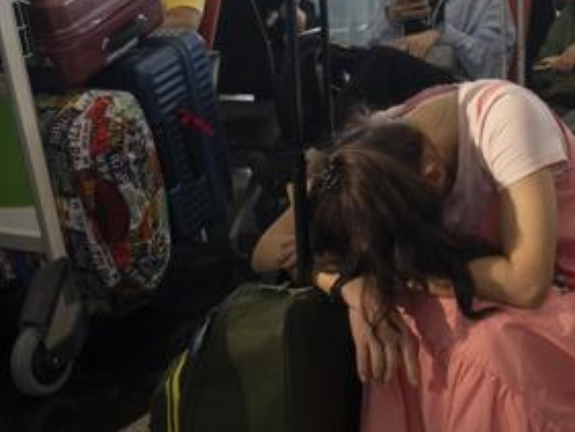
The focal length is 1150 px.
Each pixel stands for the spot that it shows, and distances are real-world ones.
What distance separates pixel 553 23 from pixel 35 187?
195cm

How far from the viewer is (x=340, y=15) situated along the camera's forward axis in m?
6.82

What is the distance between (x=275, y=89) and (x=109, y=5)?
1128 mm

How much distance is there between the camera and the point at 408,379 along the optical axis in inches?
76.1

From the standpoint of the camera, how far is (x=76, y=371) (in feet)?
11.1

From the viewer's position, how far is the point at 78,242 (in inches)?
128

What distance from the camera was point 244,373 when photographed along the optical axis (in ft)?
6.13

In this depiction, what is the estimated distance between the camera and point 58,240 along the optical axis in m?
3.20

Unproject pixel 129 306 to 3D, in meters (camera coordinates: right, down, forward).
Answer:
(-0.46, 0.27, 3.55)

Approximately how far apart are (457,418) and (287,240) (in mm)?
564

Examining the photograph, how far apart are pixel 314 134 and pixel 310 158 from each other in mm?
1232

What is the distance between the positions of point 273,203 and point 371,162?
2.68 meters

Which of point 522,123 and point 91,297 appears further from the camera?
point 91,297

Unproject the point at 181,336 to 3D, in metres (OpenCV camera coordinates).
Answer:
(-0.32, 0.37, 3.61)

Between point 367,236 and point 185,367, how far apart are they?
377 mm

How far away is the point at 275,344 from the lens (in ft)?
6.06

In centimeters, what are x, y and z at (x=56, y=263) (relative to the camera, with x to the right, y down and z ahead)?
(-60, 12, 318)

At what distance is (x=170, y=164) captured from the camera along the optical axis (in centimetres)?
347

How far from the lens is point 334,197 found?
73.0 inches

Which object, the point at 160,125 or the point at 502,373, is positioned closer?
the point at 502,373

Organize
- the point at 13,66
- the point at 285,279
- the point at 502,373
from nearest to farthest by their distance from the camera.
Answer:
1. the point at 502,373
2. the point at 285,279
3. the point at 13,66

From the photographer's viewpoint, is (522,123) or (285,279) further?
(285,279)

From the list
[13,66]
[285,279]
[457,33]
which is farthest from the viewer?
[457,33]
